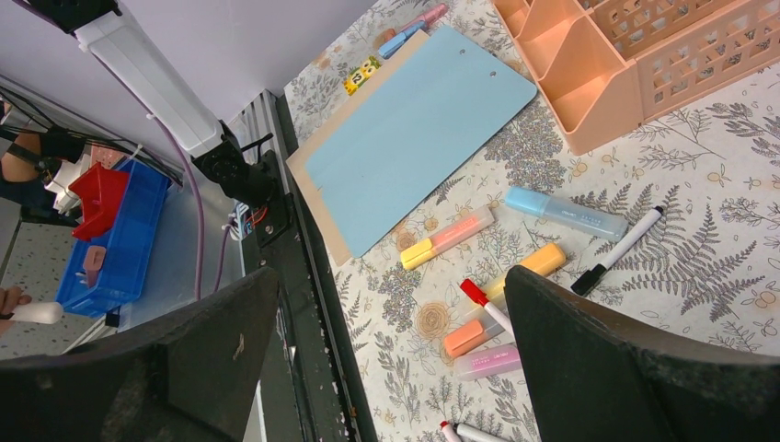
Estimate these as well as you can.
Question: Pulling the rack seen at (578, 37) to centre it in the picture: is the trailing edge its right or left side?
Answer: Right.

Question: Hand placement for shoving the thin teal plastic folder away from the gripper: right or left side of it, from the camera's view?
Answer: Left.

